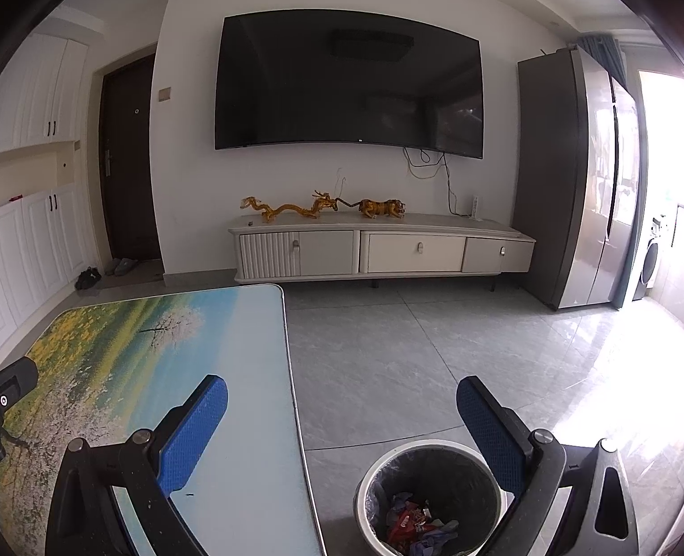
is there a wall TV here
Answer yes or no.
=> yes
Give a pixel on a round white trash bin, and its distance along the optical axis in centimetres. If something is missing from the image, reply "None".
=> (x=429, y=503), 41.6cm
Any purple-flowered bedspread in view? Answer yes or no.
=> no
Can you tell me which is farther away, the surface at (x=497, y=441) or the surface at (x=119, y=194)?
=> surface at (x=119, y=194)
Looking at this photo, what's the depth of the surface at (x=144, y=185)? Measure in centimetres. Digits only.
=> 178.9
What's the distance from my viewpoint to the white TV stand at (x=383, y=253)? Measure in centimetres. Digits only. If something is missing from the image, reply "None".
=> 138.9
